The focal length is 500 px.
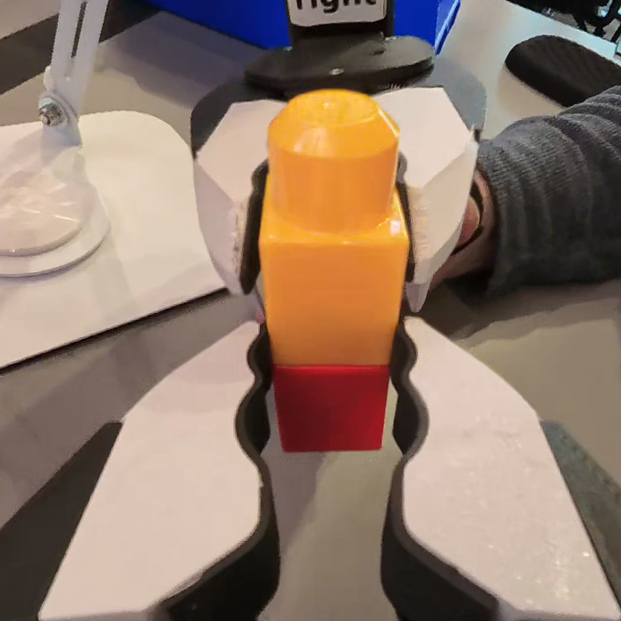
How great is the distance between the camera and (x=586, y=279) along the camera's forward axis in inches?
13.36

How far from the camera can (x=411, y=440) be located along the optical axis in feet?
0.32

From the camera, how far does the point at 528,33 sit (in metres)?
0.65

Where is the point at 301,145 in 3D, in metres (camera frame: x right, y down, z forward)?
(-0.001, -0.031, 0.102)

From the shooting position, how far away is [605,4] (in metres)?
2.04

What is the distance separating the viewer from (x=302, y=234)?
108 millimetres

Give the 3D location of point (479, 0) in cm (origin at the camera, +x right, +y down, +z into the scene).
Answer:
(22.0, -38.9, 69.0)

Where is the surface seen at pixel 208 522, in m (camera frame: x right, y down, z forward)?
(-0.015, 0.031, 0.071)

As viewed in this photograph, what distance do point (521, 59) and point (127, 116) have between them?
1.347 ft

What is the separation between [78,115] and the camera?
1.023ft

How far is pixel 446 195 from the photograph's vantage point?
0.13 meters

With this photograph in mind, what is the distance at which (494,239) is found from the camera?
291mm

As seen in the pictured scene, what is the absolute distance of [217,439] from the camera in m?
0.09
